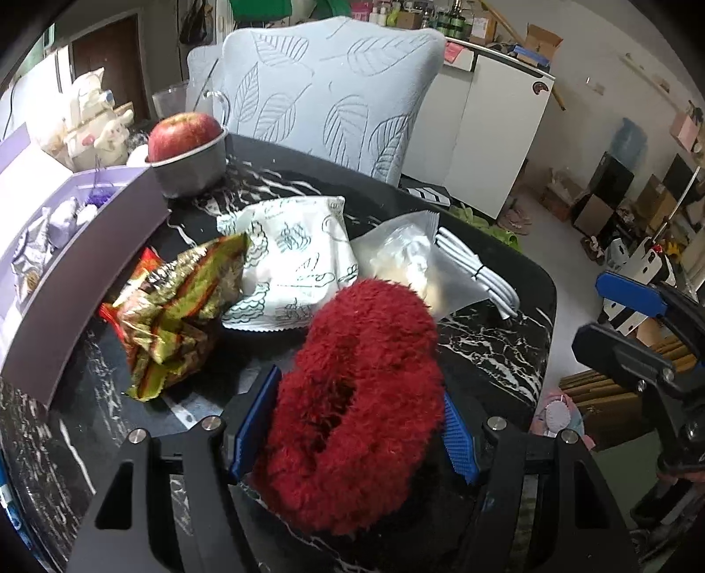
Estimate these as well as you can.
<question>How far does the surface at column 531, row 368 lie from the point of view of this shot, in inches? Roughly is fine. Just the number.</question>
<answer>6</answer>
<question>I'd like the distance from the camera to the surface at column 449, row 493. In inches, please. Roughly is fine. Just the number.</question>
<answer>4</answer>
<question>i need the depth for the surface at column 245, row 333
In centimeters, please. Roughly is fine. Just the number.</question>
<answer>15</answer>
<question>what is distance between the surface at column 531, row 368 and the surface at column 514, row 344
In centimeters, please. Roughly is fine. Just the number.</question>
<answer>2</answer>
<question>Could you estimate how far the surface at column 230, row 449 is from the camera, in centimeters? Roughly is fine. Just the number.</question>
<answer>6</answer>
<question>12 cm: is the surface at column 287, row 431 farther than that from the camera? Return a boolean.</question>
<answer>False</answer>
